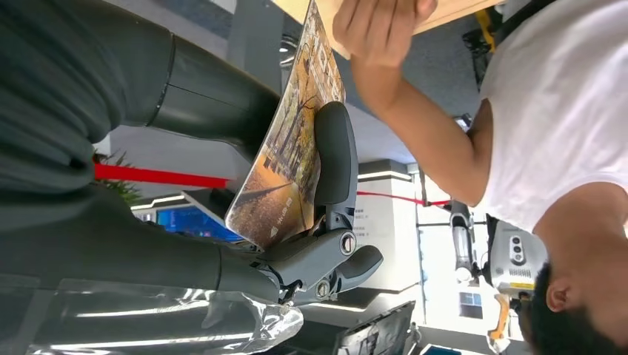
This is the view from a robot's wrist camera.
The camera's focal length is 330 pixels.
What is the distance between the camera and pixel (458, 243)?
1.70 m.
